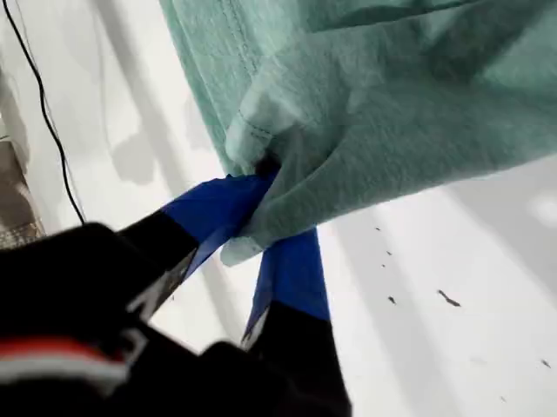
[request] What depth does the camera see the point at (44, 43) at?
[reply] 429mm.
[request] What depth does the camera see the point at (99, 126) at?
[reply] 409mm.
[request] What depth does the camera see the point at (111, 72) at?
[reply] 350mm.
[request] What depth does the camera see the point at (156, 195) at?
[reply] 376mm.
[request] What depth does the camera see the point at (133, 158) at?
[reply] 382mm.
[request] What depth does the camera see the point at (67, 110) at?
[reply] 450mm.
